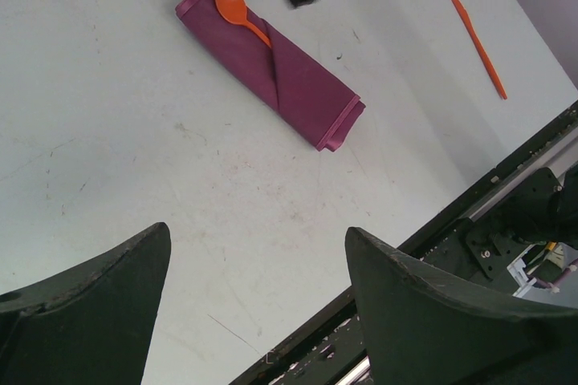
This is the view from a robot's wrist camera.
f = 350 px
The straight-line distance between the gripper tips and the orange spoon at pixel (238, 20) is 35.2 cm.
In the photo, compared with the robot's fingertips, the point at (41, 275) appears lower.
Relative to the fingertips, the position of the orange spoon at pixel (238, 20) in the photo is higher.
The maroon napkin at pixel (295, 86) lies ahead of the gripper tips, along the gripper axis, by 28.9 cm.
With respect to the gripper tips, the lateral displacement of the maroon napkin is 4.8 cm to the right.
